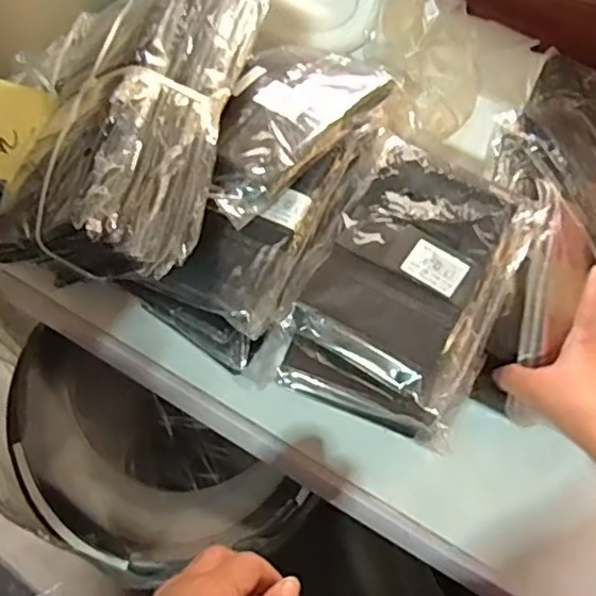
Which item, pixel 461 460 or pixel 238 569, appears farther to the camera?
pixel 461 460

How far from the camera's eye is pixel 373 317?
48.3cm

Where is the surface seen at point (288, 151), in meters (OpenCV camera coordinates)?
(-0.007, -0.110, 0.496)

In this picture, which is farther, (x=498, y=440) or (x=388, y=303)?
(x=498, y=440)

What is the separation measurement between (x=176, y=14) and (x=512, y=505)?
1.501 ft

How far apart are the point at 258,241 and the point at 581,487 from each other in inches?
12.45

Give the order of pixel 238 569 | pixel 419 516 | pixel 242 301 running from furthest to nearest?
pixel 419 516 → pixel 242 301 → pixel 238 569

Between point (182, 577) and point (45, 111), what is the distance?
39.3cm

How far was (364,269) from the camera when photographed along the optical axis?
0.499 m

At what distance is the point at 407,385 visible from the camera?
1.555ft

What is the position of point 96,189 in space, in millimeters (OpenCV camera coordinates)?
(-129, -69, 416)

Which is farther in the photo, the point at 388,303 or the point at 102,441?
the point at 102,441

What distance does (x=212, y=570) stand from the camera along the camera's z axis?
358 mm

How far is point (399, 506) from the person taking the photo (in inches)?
20.87

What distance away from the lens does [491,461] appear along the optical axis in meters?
0.545

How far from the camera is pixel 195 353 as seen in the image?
0.572m

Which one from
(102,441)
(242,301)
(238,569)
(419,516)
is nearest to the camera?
(238,569)

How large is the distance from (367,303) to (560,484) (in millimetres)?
216

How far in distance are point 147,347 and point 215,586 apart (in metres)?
0.254

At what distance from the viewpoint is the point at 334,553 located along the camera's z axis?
3.759 ft

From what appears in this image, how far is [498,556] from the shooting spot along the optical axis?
1.736ft

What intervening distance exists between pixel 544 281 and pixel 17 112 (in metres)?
0.452

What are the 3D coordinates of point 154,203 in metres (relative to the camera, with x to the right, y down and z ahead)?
(-0.097, -0.064, 0.444)
